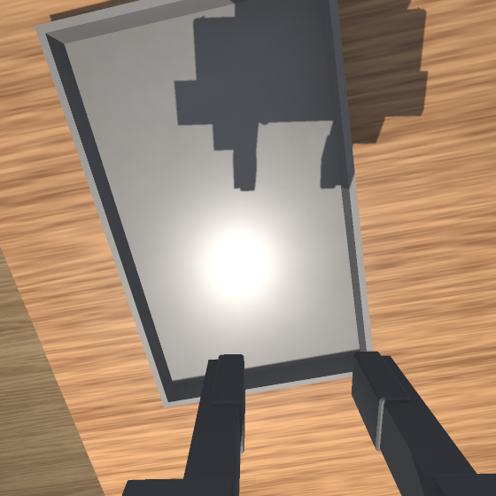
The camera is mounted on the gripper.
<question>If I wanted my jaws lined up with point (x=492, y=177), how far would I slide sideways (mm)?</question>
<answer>Right 151 mm.</answer>
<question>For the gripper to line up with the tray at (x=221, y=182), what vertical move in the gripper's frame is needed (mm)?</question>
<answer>Up 59 mm.</answer>
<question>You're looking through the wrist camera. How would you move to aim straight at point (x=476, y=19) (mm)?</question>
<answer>Right 120 mm; up 155 mm.</answer>
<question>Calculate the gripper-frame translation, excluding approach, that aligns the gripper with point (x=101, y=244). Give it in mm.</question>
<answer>Left 126 mm; up 14 mm.</answer>
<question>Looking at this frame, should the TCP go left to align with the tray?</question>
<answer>Yes.</answer>
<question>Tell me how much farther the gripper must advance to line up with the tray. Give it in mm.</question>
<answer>128 mm.</answer>
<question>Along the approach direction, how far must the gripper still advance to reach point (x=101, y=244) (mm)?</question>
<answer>133 mm.</answer>
